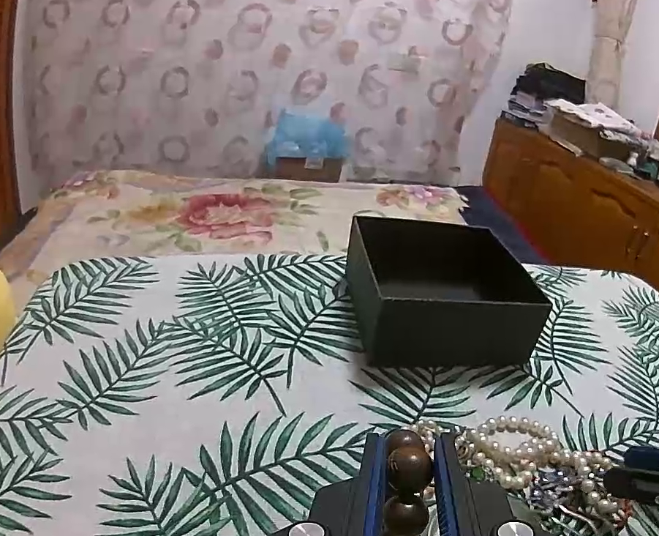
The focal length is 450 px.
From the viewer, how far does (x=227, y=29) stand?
5.919 ft

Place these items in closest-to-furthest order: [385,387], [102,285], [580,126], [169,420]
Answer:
[169,420], [385,387], [102,285], [580,126]

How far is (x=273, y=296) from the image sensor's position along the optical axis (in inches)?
14.23

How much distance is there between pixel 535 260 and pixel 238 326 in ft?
3.461

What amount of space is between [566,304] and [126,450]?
40.1cm

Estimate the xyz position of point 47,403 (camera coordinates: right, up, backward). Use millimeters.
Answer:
(-187, -77, -240)

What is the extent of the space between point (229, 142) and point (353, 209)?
39.83 inches

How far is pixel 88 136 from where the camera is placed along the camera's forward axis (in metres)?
1.872

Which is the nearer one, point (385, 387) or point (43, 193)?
point (385, 387)

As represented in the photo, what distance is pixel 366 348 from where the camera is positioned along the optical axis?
12.03 inches

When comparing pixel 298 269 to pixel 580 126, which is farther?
pixel 580 126

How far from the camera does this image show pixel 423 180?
2.261 meters

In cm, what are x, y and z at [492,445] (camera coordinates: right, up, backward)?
(9.1, -10.0, -22.8)

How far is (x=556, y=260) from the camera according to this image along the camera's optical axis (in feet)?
5.785

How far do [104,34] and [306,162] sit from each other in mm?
1163

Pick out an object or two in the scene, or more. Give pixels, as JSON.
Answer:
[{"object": "box", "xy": [441, 299]}]

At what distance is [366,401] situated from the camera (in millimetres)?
271

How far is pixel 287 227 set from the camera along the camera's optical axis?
1.180 meters
